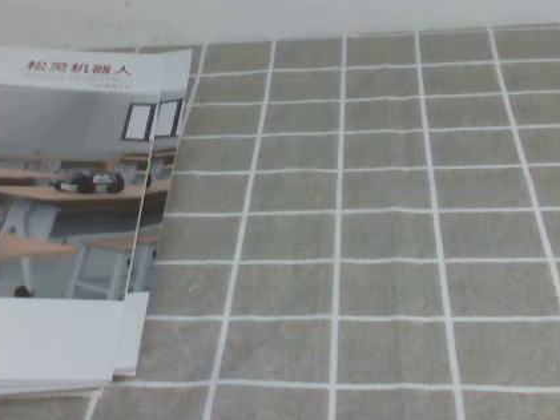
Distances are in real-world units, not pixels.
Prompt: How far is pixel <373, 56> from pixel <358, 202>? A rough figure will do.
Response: 6 inches

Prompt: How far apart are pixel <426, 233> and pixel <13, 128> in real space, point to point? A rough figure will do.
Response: 10 inches

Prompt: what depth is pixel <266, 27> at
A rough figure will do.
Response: 23 inches

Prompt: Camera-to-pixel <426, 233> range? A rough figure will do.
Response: 16 inches

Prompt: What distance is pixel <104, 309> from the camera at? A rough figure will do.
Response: 14 inches

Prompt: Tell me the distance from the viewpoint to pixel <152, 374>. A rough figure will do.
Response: 13 inches

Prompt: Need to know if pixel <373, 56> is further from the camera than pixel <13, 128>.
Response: yes

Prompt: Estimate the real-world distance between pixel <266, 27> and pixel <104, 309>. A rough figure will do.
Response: 11 inches

